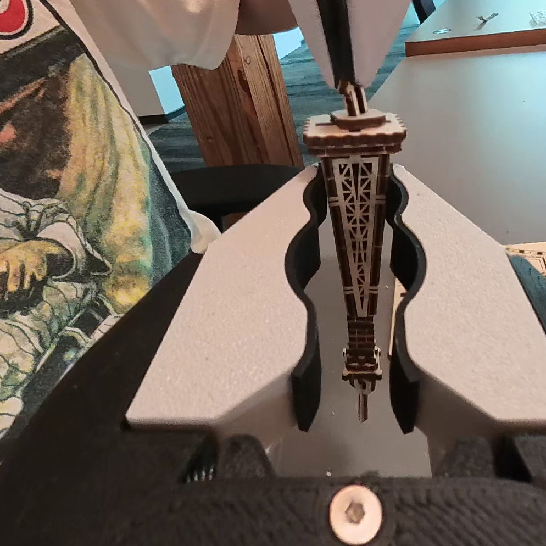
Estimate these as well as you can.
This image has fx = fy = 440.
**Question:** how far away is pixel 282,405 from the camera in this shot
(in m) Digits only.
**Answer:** 0.076

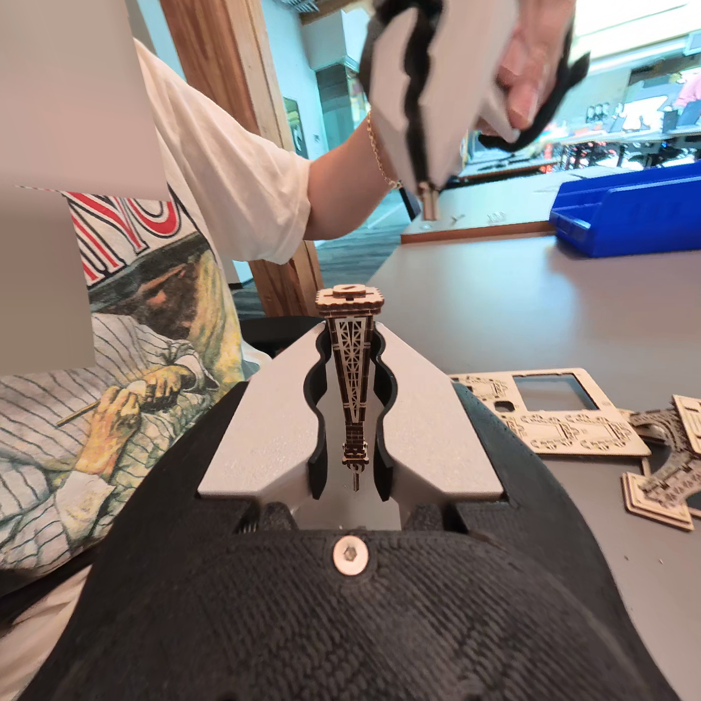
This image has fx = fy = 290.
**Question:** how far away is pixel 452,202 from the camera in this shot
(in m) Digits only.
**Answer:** 1.216

